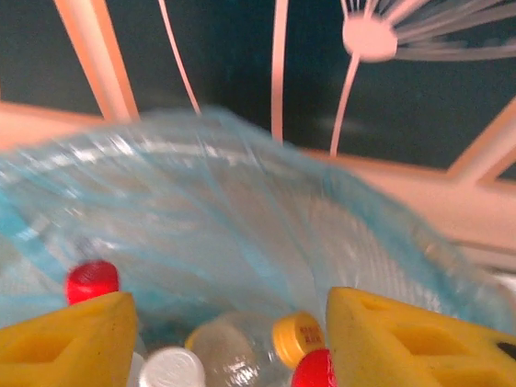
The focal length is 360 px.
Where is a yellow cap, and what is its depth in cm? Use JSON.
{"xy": [298, 335], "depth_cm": 20.9}
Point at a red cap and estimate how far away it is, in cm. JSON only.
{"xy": [93, 279], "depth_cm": 20.1}
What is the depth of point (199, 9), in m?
0.258
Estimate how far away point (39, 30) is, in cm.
30.7
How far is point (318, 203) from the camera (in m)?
0.140
